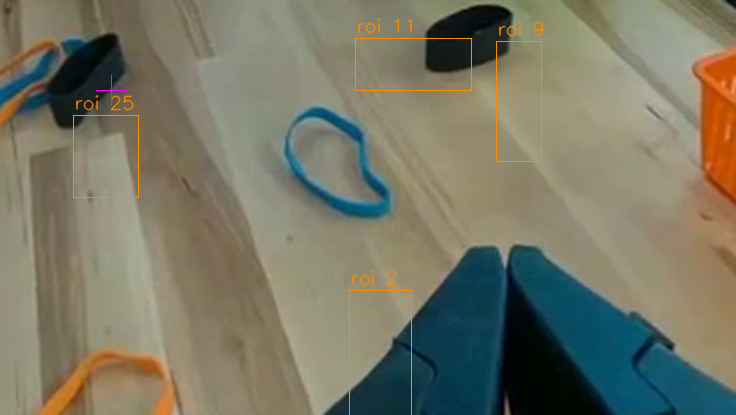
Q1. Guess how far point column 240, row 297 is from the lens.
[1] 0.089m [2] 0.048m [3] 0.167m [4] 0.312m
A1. [4]

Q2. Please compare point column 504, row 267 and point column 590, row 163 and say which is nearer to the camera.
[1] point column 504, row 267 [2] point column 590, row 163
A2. [1]

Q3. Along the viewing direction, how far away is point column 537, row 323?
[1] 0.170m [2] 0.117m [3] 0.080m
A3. [3]

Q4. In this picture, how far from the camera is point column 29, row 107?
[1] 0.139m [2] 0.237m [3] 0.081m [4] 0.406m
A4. [4]

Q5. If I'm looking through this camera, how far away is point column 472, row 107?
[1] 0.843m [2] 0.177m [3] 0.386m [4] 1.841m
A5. [3]

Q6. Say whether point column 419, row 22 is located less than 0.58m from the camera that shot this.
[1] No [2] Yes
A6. [2]

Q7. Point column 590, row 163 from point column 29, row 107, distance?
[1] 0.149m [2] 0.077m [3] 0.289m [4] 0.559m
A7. [3]

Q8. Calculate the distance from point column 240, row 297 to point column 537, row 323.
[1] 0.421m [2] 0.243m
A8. [2]

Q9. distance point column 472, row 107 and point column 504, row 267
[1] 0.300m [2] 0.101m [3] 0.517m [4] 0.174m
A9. [1]

